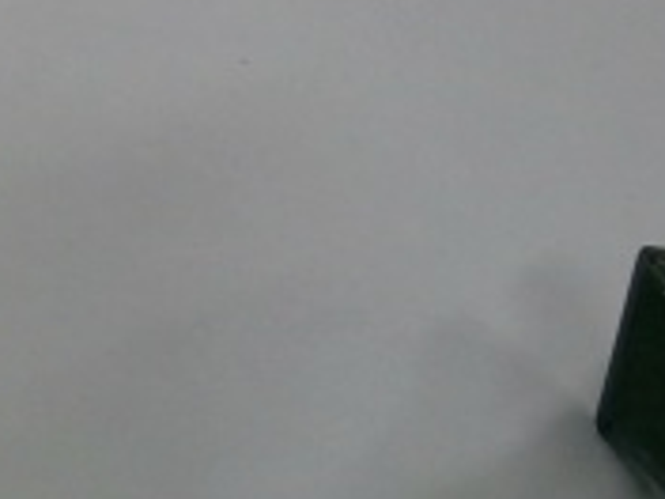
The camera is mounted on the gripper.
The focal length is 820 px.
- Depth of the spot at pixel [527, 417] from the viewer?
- 109 millimetres.
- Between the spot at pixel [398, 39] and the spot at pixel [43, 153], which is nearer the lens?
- The spot at pixel [43, 153].
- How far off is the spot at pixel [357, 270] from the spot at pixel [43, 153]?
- 48 millimetres.
